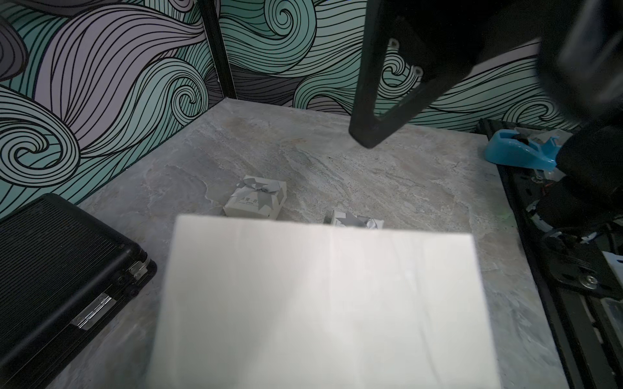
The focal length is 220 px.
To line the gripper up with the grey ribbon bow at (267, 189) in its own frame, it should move 6 centimeters to the left and 5 centimeters down.
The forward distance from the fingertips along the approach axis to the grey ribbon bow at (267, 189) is 25 centimeters.
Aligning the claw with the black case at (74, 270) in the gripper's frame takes 25 centimeters to the left and 8 centimeters down.
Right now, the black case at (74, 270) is 29 centimeters from the gripper tips.
